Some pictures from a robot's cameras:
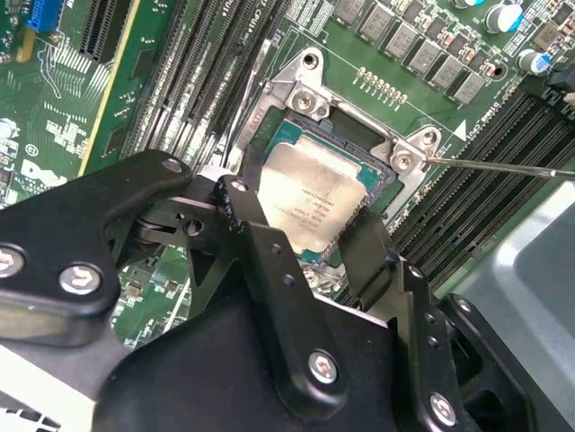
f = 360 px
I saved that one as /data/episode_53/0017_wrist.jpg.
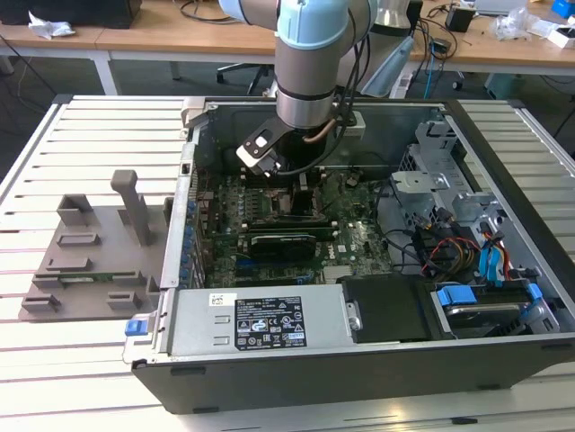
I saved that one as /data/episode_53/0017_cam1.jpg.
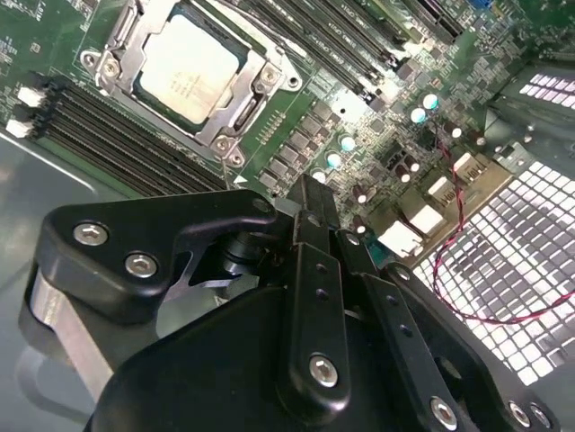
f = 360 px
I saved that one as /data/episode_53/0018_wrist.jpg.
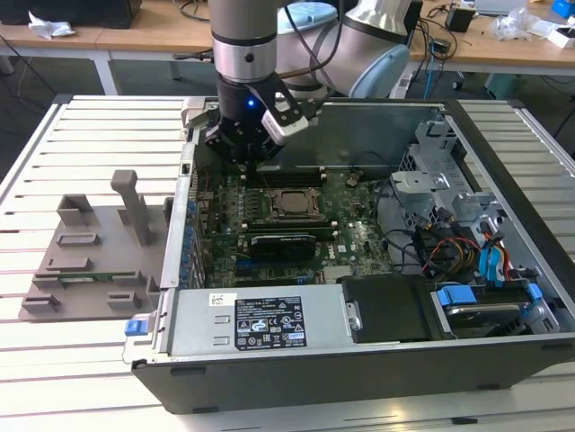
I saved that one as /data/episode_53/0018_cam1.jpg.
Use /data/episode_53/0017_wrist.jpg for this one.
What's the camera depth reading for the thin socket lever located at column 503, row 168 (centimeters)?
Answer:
11.1cm.
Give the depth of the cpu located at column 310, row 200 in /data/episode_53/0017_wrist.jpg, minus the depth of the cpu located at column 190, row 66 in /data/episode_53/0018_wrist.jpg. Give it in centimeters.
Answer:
-4.1cm.
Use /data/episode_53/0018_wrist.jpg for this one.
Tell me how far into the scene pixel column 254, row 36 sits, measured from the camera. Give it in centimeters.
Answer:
18.4cm.
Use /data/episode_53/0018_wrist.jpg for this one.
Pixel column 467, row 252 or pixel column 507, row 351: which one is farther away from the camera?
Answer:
Pixel column 467, row 252.
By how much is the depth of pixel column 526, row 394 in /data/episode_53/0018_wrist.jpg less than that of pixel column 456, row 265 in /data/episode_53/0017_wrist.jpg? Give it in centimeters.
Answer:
8.8cm.
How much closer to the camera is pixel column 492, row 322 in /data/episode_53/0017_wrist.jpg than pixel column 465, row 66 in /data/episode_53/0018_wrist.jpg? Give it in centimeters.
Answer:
3.9cm.
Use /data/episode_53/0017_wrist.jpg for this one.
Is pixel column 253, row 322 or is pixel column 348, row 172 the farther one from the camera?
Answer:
Pixel column 348, row 172.
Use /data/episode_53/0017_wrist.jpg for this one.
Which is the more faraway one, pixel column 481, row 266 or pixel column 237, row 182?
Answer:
Pixel column 481, row 266.
